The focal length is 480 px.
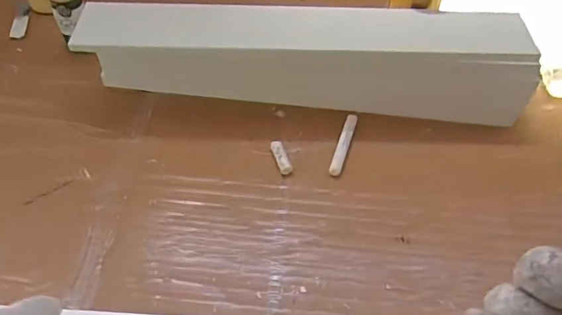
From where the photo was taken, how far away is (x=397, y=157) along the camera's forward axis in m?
0.553

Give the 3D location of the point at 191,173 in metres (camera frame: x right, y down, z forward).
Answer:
(-0.099, 0.017, 0.535)

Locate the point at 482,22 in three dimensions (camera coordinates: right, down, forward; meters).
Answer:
(0.242, -0.162, 0.576)

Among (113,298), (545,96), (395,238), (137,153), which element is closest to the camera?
(113,298)

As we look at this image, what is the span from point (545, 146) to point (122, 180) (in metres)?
0.494

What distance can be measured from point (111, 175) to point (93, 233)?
7.5cm

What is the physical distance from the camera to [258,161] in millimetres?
549

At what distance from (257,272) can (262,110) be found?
219 mm

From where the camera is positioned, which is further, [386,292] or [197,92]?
[197,92]

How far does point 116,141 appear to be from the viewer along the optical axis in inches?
22.21

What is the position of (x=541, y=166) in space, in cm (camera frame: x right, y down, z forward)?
(30.3, 1.0, 55.8)

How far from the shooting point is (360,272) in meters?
0.465

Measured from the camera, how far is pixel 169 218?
496 mm

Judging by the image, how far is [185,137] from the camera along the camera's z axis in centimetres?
56.5

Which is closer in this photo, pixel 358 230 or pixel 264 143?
pixel 358 230

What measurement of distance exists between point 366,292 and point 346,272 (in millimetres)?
26

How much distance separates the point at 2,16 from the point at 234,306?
0.599 metres

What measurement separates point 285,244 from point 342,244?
0.057 meters

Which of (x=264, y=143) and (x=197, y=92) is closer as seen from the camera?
(x=264, y=143)

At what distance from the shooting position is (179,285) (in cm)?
45.0

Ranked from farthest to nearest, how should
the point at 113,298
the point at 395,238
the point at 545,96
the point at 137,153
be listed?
the point at 545,96 > the point at 137,153 > the point at 395,238 > the point at 113,298

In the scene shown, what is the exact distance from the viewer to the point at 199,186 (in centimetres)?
52.5

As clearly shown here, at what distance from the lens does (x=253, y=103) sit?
1.979ft
